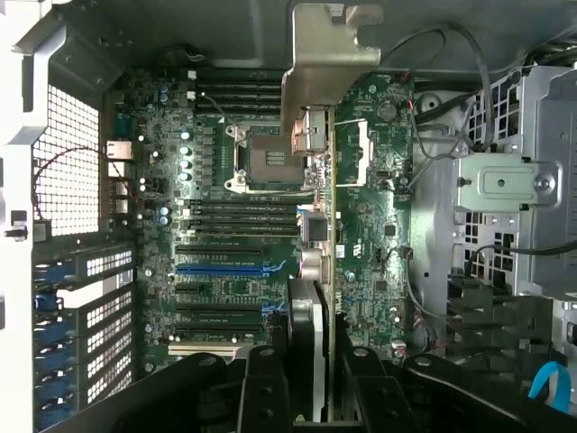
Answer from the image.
Of the gpu at 324,271 and the socket at 271,159, which has the smaller depth?

the gpu

Estimate the distance that separates the gpu at 324,271 and the socket at 271,159. Measure in inches. Round it. Don't use digits.

nine inches

What margin of depth does point 499,183 have over point 284,416? Measure in inches. Round it. Don't use digits.

nine inches

Looking at this photo, what's the depth of point 463,273? Measure in inches. Round it. Don't use digits.

fifteen inches

Calculate the distance from point 479,63 to point 234,394. Measure in inches. Round it. Don't use digits.

twelve inches

Point 279,113 — depth? Measure in inches. Round it. Don't use digits.

fourteen inches

Tell me which of point 529,63 and point 234,394 sits nearer to the lens.

point 234,394

